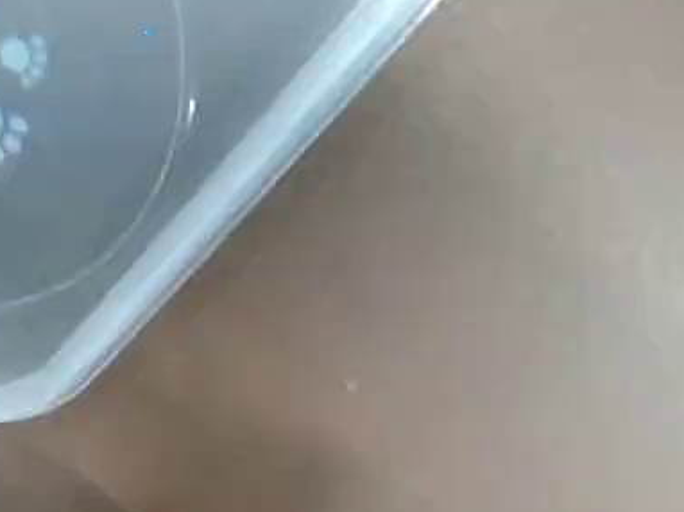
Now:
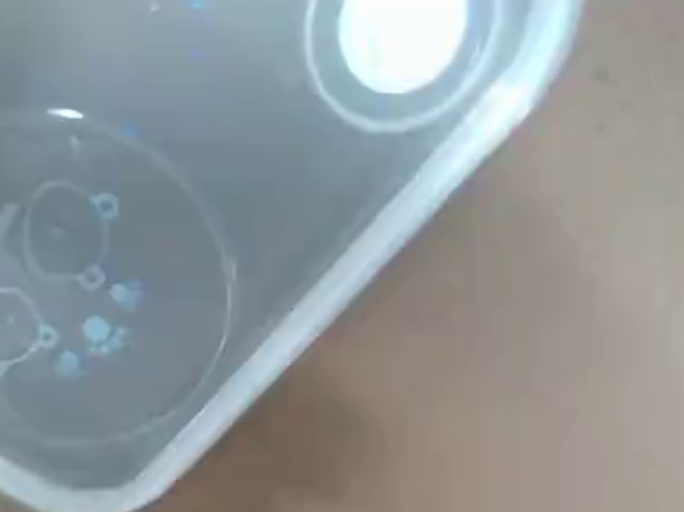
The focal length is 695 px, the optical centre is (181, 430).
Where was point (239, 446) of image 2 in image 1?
[192, 320]
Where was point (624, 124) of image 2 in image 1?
out of view
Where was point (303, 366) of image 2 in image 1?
[289, 194]
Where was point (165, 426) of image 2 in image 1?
[87, 285]
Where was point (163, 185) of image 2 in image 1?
out of view
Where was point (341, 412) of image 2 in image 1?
[338, 271]
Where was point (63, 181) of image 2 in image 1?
out of view
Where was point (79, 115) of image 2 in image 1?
out of view
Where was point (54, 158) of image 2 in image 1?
out of view
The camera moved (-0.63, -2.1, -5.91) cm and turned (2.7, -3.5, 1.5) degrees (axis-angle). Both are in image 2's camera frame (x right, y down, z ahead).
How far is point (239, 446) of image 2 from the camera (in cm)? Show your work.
Match in image 1: (192, 320)
Lens distortion: small
Corrected for the turn = (192, 320) rotated by (-2.7, 3.5, -1.5) degrees = (232, 352)
Shift in y = 352 - 446 = -94 px
Pixels from centre = 352 - 430 = -78 px
Depth = (focal length * move down - pixels from centre * move ahead) / shift = (695 * (-2.1) - (-78) * (-5.91)) / (-94) = (-1459.5 - 460.98) / (-94) = -1920.48 / (-94) = 20.4 cm
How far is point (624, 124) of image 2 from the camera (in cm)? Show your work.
Match in image 1: out of view, so can't triangulate
Depth by eye: about 15.2 cm
